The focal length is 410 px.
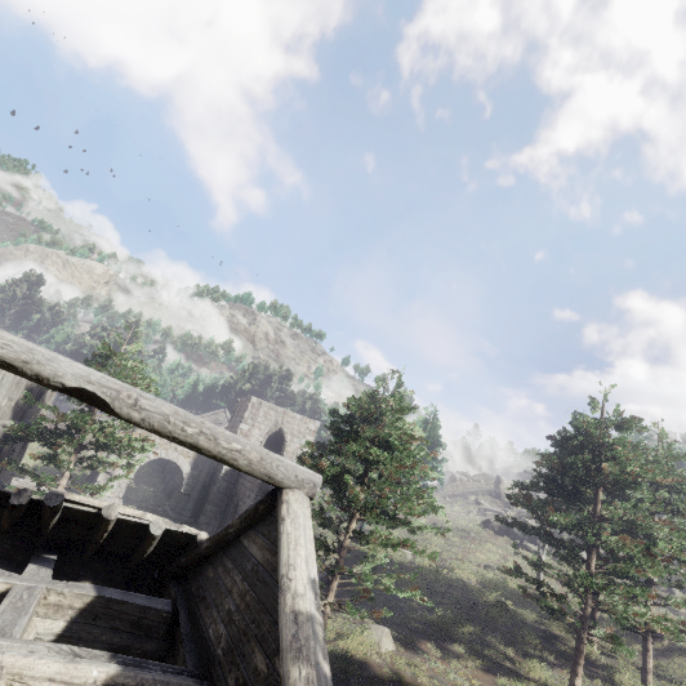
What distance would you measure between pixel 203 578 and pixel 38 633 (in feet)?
7.77

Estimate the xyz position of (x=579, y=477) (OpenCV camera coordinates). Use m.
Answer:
(10.76, 6.14, 19.00)

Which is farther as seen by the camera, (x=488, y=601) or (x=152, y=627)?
(x=488, y=601)

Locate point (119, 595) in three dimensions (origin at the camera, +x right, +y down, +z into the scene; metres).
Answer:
(-3.68, 4.16, 6.97)

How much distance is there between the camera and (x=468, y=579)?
92.0 feet

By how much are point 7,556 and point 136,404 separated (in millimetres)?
5528

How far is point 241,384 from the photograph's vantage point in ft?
231

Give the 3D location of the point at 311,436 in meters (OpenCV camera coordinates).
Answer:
(-2.50, 7.47, 33.13)

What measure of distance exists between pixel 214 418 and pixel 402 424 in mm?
43234

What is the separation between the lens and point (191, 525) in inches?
1172

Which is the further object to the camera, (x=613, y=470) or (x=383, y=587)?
(x=613, y=470)

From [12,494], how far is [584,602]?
19886 millimetres

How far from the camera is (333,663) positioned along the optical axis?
13.8 meters

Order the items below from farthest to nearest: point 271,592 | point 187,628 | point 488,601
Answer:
point 488,601 → point 187,628 → point 271,592

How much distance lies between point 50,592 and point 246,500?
20.2 metres

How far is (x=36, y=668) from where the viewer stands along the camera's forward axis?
184 inches

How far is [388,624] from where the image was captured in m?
18.2

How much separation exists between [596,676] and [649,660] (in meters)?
2.33

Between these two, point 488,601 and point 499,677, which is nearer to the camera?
point 499,677

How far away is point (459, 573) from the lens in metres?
28.4

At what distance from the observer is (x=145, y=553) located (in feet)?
26.8

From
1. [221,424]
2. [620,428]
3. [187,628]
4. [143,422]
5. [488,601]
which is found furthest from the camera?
[221,424]

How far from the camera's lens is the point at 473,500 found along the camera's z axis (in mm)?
70347
